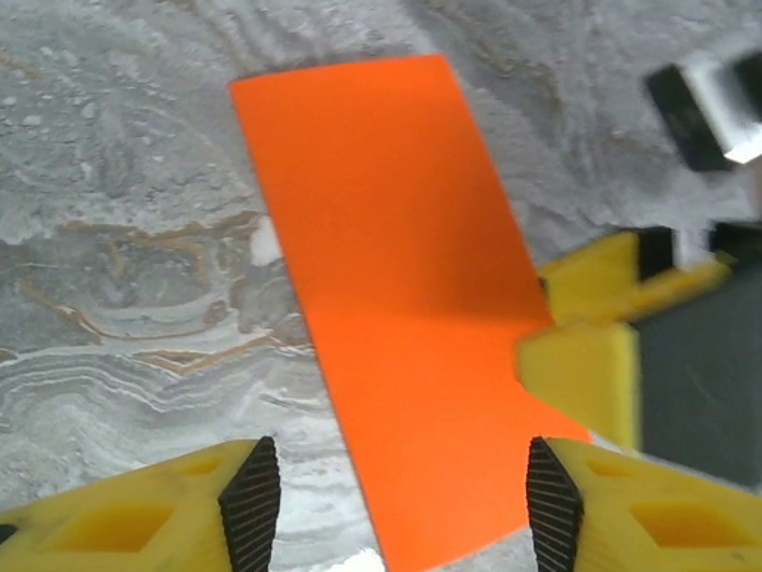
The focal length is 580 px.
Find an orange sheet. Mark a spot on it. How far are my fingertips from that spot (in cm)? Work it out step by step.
Where the fingertips would meet: at (402, 470), depth ≈ 9.3 cm
Orange sheet: at (409, 263), depth ≈ 22.9 cm
Ahead = object depth − fingertip depth = 22.9 − 9.3 = 13.6 cm
Right of the fingertips ≈ 0.4 cm
Down from the fingertips ≈ -3.1 cm
Straight-line distance = √(ahead² + right² + down²) = √(13.6² + 0.4² + (-3.1)²) = 14.0 cm
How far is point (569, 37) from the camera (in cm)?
35.3
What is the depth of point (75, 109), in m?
0.17
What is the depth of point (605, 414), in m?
0.15
